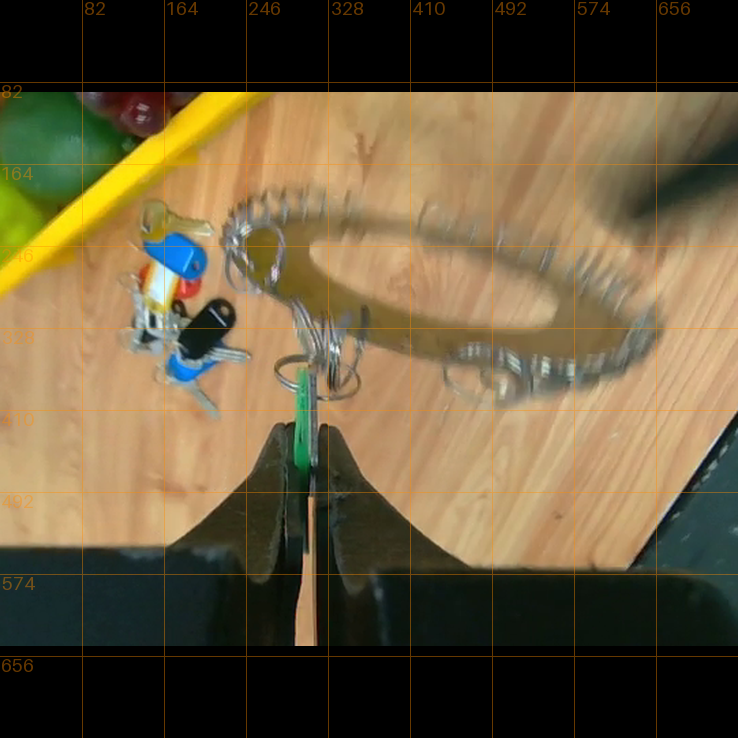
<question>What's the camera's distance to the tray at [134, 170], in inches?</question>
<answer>Approximately 10.7 in</answer>
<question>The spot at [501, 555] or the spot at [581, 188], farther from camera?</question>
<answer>The spot at [501, 555]</answer>
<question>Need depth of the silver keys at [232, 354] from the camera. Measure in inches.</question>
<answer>Approximately 14.3 in</answer>
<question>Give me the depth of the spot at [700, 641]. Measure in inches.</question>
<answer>Approximately 1.3 in</answer>
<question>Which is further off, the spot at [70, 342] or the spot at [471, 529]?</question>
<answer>The spot at [70, 342]</answer>
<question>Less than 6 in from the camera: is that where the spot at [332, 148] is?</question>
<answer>No</answer>
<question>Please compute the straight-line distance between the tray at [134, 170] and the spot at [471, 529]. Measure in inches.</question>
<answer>Approximately 10.4 in</answer>
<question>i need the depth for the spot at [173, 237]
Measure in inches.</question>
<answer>Approximately 13.7 in</answer>
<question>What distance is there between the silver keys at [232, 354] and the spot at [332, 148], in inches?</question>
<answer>Approximately 5.5 in</answer>
